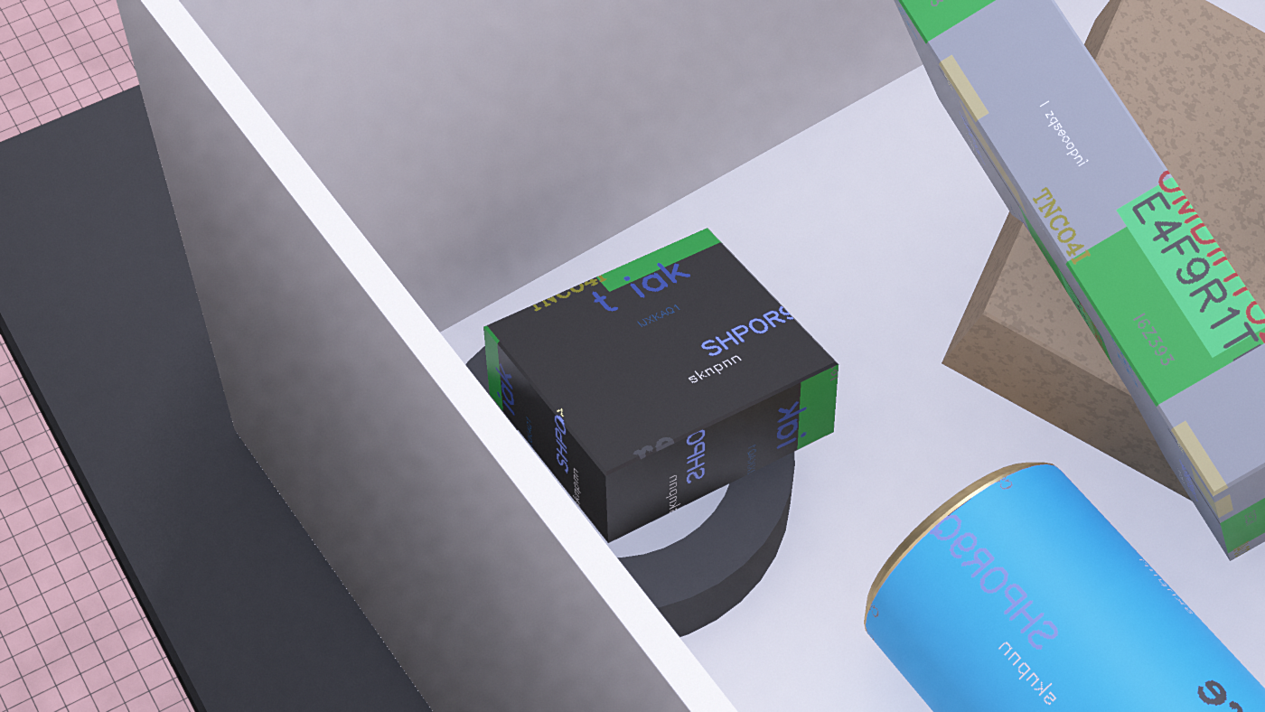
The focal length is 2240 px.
<question>Can you tell how far the surface at 1153,303 is from the camera?
(A) 57.9 centimeters
(B) 36.0 centimeters
(C) 92.9 centimeters
(D) 22.4 centimeters</question>
<answer>(A) 57.9 centimeters</answer>
<question>Can you tell how far the box @ 660,382 is from the camera?
(A) 133.5 centimeters
(B) 65.6 centimeters</question>
<answer>(B) 65.6 centimeters</answer>
<question>Can you tell how far the surface at 1011,619 is from the camera?
(A) 60.8 centimeters
(B) 42.6 centimeters</question>
<answer>(A) 60.8 centimeters</answer>
<question>Can you tell how far the surface at 1043,583 is from the camera?
(A) 125.2 centimeters
(B) 61.0 centimeters</question>
<answer>(B) 61.0 centimeters</answer>
<question>Can you tell how far the surface at 162,418 is from the camera?
(A) 73.3 centimeters
(B) 122.2 centimeters
(C) 26.4 centimeters
(D) 44.0 centimeters</question>
<answer>(A) 73.3 centimeters</answer>
